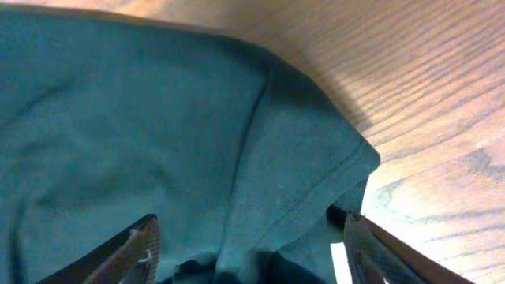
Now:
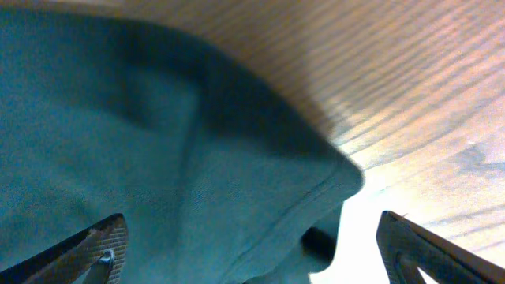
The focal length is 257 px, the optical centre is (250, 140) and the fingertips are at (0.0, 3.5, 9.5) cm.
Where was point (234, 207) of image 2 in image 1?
[277, 175]
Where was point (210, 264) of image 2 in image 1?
[253, 223]
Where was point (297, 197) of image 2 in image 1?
[327, 170]
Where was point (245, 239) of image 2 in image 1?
[282, 205]
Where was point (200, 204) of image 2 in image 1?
[252, 166]
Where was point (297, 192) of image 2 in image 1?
[327, 166]
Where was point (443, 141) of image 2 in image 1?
[453, 143]
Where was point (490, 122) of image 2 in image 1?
[495, 129]
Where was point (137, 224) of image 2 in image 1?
[201, 185]
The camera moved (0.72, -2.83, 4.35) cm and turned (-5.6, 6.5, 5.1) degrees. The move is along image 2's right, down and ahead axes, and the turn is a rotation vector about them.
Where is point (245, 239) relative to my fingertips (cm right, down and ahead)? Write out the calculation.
Same point in image 1: (282, 205)
Lens distortion: small
Without the rotation = (282, 205) rotated by (5.6, -6.5, -5.1) degrees = (257, 177)
Disparity in y = 177 - 239 = -62 px
Pixels from centre = 177 - 140 = 37 px
Depth = (focal length × move down - pixels from centre × move ahead) / disparity = (257 × (-2.83) - 37 × 4.35) / (-62) = (-727.31 - 160.95) / (-62) = -888.26 / (-62) = 14.3 cm
Right of the camera = (x - centre x) × depth / focal length = (245 - 250) × 14.3 / 257 = -0.3 cm
Down from the camera = (y - centre y) × depth / focal length = (239 - 140) × 14.3 / 257 = 5.5 cm
From the fingertips = (right, down, depth) - fingertips = (-0.3, 5.5, 14.3) - (0.0, 3.5, 9.5) = (-0.3, 2.0, 4.8) cm
Is that point where the fingertips would close? no
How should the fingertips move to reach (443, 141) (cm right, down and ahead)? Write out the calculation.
Same point in image 1: (453, 143)
Lens distortion: small
Without the rotation = (453, 143) rotated by (5.6, -6.5, -5.1) degrees = (409, 103)
Disparity in y = 103 - 141 = -38 px
Pixels from centre = 103 - 140 = -37 px
Depth = (focal length × move down - pixels from centre × move ahead) / disparity = (257 × (-2.83) - (-37) × 4.35) / (-38) = (-727.31 - (-160.95)) / (-38) = -566.36 / (-38) = 14.9 cm
Right of the camera ≈ 11.4 cm
Down from the camera ≈ 0.0 cm
From the fingertips = (right, down, depth) - fingertips = (11.4, 0.0, 14.9) - (0.0, 3.5, 9.5) = (11.4, -3.5, 5.4) cm
Is that point where the fingertips would close? no
